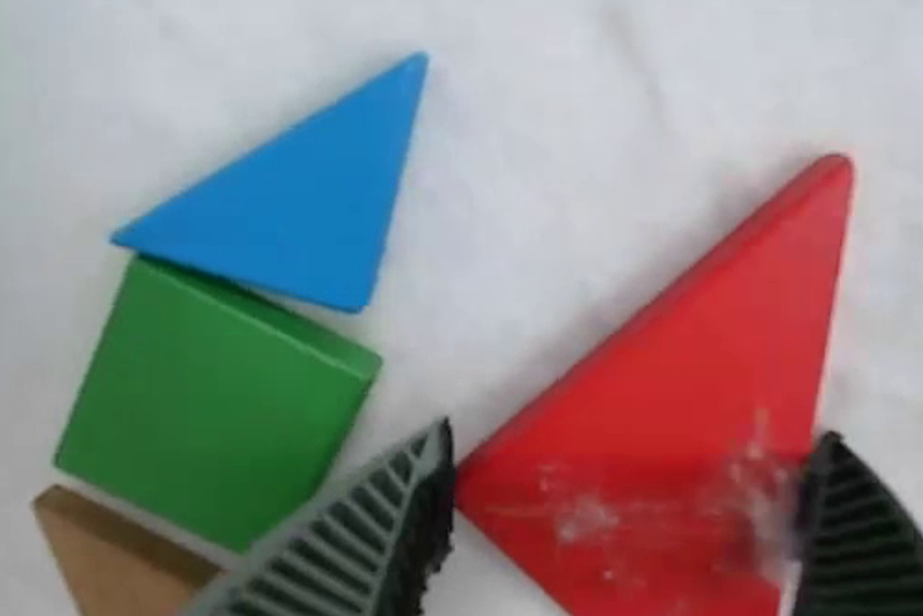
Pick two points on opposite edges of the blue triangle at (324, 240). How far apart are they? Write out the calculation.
True span ~ 2.3 cm
Edge pixels: (267, 144), (364, 307)
Span in pixels = sqrt((364 - 267)**2 + (307 - 144)**2) = 190 px
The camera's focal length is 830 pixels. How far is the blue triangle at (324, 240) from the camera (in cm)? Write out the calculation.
Distance from the camera = focal length * true span / span in pixels = 830 * 2.3 / 190 = 10.0 cm
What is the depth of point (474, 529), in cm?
12.7
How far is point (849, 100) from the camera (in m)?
0.104
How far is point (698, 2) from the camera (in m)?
0.101
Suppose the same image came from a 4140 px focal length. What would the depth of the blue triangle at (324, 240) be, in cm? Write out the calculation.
Distance from the camera = focal length * true span / span in pixels = 4140 * 2.3 / 190 = 50.1 cm
